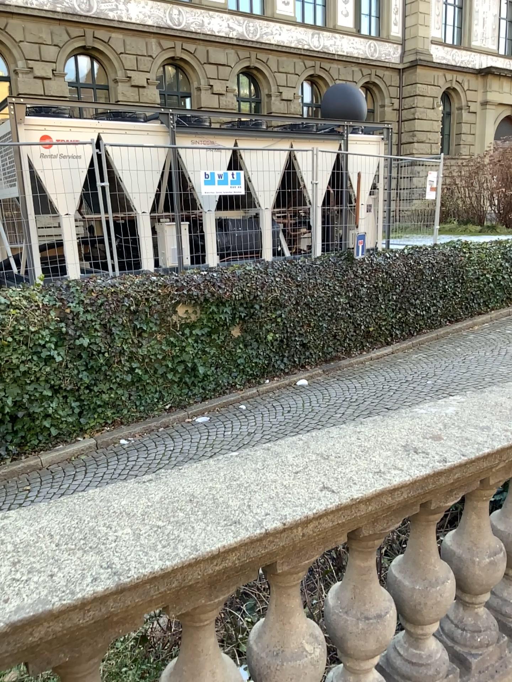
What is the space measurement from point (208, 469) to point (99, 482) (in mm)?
235

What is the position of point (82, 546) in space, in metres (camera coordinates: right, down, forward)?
(-0.29, 0.36, 0.96)

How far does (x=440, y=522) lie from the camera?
177 centimetres

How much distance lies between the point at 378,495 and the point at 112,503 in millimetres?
570

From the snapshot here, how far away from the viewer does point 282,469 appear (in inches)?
49.9

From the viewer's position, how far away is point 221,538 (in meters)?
1.02

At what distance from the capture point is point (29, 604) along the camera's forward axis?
837 millimetres

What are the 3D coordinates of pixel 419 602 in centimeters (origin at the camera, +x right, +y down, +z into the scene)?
(47, 77, 162)

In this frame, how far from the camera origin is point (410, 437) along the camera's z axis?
1484 mm

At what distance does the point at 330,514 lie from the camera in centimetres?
117

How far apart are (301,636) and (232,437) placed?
0.51 metres

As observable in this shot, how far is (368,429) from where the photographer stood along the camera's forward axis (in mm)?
1543

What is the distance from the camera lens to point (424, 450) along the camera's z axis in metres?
1.40

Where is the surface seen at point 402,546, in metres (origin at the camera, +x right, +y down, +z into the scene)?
(0.43, 0.61, 1.62)

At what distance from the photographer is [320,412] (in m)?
1.73

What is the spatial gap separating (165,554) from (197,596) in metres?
0.24

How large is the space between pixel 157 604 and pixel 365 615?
69 cm
